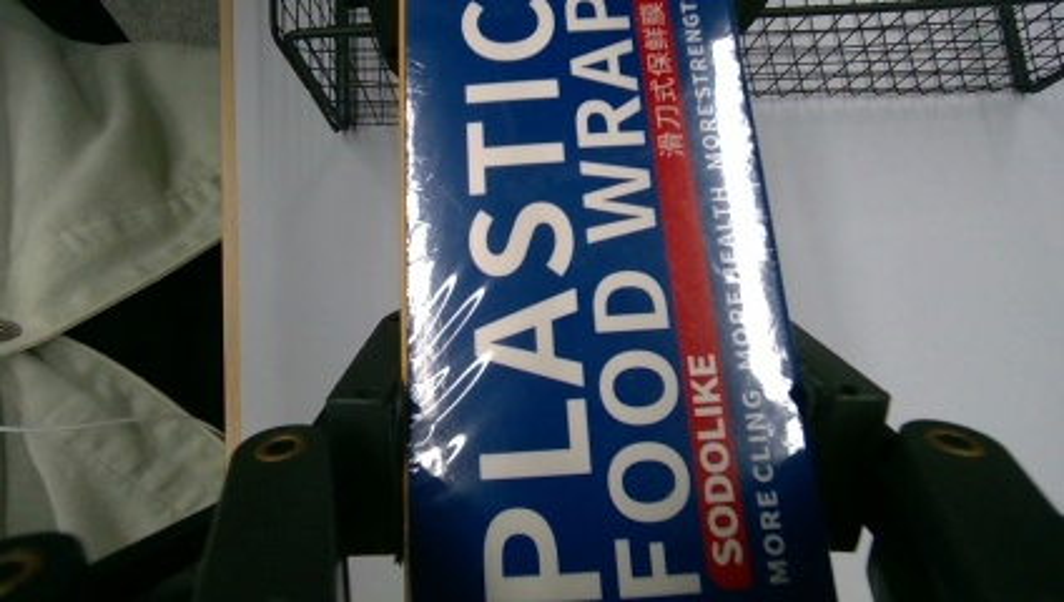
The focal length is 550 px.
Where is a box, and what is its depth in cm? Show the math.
Position in the image: (616, 482)
Edges: (407, 303), (781, 299)
Apparent size = sqrt((781 - 407)^2 + (303 - 299)^2) = 374 px
Actual size: about 5.0 cm
Depth = focal length * actual size / apparent size = 550 * 5.0 / 374 = 7.4 cm
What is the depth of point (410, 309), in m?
0.073
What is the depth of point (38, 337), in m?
0.235
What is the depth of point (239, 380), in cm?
26.1
